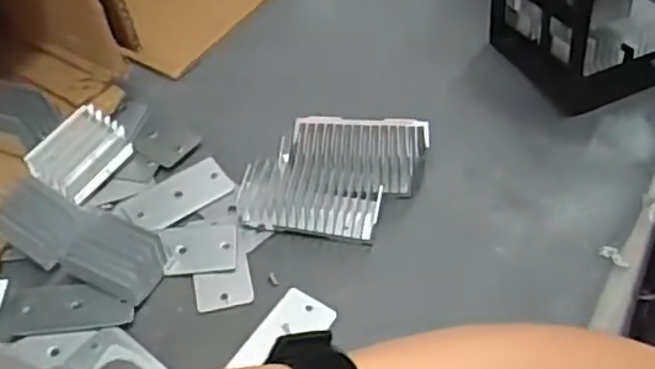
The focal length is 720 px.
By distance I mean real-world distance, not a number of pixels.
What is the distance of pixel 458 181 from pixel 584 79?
0.124m

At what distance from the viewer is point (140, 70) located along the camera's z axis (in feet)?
1.894

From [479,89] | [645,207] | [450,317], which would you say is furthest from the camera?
[479,89]

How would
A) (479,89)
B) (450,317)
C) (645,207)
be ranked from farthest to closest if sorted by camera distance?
(479,89) → (645,207) → (450,317)

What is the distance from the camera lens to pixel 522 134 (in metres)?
0.526

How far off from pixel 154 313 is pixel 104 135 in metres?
0.136

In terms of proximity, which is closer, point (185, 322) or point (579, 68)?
point (185, 322)

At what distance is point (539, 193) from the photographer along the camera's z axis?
491mm

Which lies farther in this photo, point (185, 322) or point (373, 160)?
point (373, 160)

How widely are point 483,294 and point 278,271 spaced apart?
13.1 centimetres

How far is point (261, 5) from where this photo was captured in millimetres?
629

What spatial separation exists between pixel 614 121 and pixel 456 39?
14.9cm

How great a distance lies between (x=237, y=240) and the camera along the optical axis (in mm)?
476

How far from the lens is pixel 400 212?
0.494 m

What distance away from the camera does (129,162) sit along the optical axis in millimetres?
521

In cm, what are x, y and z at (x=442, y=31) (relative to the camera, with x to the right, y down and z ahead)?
(10.0, -13.2, 61.1)

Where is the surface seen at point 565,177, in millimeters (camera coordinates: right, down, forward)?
(169, -5, 497)

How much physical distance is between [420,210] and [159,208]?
17.8 centimetres

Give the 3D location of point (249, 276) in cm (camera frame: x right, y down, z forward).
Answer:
(-4.9, 5.8, 46.2)

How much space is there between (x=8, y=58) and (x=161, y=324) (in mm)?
269

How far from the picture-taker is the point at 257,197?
18.96 inches

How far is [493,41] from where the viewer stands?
60.6 cm

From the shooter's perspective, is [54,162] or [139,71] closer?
[54,162]
